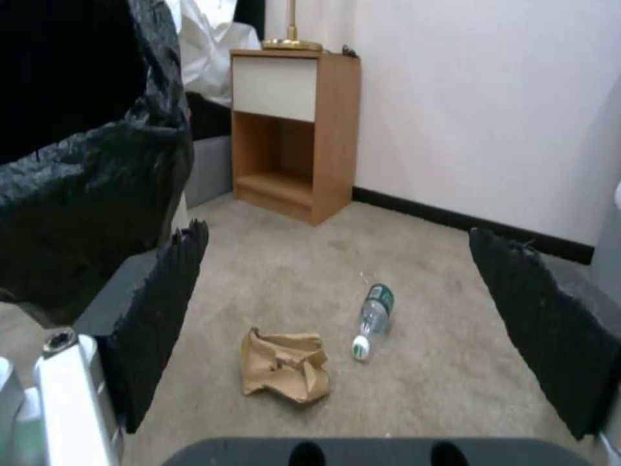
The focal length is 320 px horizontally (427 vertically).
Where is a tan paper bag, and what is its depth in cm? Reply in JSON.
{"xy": [283, 364], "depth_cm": 53.7}
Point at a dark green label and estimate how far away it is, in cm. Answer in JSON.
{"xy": [380, 293], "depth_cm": 68.0}
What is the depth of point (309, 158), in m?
1.420
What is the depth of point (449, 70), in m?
1.087
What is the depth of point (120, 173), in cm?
21.9
